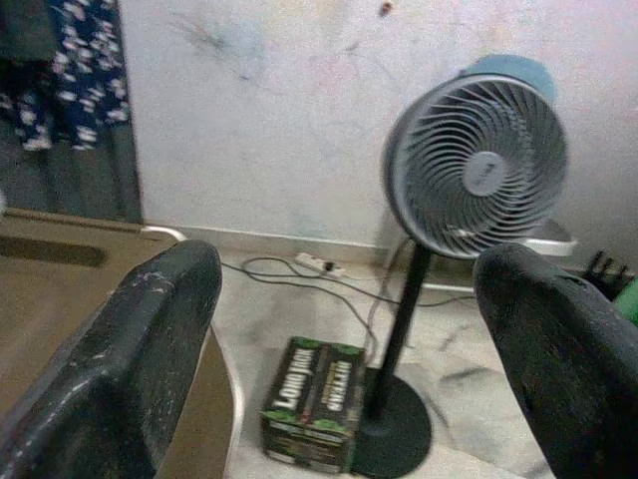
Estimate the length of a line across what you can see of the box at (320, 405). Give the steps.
True size ≈ 19.0 cm
Edge pixels: (267, 396), (360, 413)
Size in the image = sqrt((360 - 267)^2 + (413 - 396)^2) = 95 px
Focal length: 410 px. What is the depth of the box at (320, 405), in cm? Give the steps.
Depth = focal length * true size / size in the image = 410 * 19.0 / 95 = 82.0 cm
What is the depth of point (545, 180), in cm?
56.6
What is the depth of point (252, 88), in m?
1.20
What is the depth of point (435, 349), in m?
1.18
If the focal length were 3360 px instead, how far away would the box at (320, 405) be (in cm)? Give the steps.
Depth = focal length * true size / size in the image = 3360 * 19.0 / 95 = 672.0 cm
